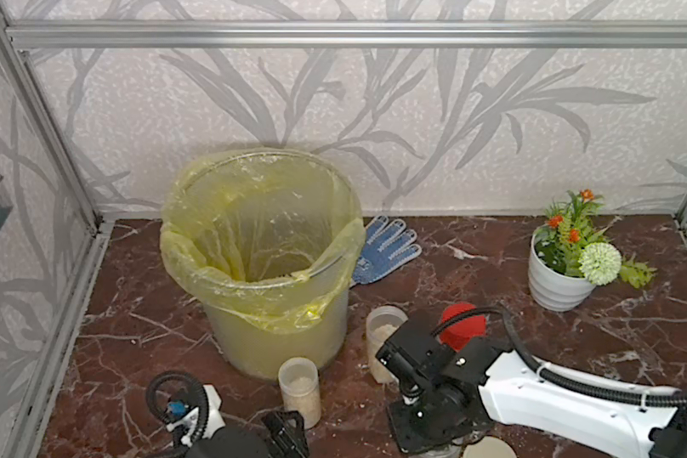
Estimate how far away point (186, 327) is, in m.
1.073
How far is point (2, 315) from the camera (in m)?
0.992
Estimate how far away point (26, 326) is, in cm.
105.8
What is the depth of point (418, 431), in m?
0.777
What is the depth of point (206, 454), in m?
0.556
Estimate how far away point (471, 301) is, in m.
1.106
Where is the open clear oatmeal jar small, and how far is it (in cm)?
(300, 374), 88.3 cm
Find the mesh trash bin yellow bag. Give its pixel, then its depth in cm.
(269, 245), 103.5 cm
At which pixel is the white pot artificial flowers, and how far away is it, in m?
(568, 253), 0.983 m
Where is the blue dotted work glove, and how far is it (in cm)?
(389, 245), 118.5 cm
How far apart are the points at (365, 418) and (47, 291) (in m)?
0.625
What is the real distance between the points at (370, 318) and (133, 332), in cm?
42.2
